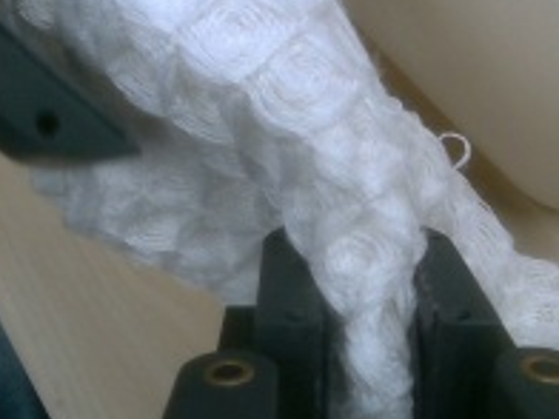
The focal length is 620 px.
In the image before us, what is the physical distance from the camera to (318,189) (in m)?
0.086

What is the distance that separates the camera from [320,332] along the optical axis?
76 mm

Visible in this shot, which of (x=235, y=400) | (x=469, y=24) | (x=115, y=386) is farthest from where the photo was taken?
(x=115, y=386)

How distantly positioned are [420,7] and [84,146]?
5.85 inches

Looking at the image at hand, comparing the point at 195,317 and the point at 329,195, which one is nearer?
the point at 329,195

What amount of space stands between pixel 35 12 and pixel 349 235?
2.25 inches

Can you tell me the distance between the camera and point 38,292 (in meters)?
0.230

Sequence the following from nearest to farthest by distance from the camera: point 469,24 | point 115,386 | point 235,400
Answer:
1. point 235,400
2. point 469,24
3. point 115,386

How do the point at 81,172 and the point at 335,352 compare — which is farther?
the point at 81,172

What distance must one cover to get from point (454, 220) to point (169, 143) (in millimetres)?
50

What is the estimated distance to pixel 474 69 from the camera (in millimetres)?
208

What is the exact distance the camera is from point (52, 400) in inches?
8.48

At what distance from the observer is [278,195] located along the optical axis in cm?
9.0

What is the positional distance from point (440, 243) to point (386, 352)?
0.021m

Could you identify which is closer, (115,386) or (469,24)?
(469,24)

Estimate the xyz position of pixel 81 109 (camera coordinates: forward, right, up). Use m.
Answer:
(0.093, -0.029, 0.015)

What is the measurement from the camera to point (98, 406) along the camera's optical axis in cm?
21.5

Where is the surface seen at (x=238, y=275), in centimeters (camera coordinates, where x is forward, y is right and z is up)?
(11.6, -0.8, -1.2)

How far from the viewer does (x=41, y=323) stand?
22.6cm

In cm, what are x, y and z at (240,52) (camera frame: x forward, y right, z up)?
(8.3, -0.5, 2.1)

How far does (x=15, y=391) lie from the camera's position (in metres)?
0.289

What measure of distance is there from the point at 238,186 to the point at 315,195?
16mm
